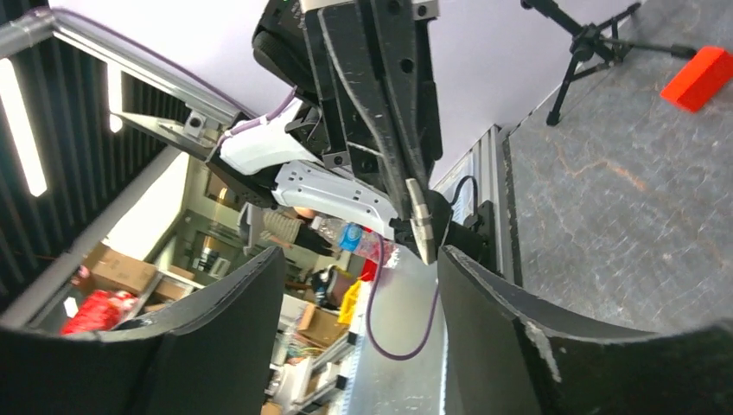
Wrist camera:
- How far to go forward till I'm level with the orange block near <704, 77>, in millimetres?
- 222 mm
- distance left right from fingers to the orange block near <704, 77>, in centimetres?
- 30.7 cm right
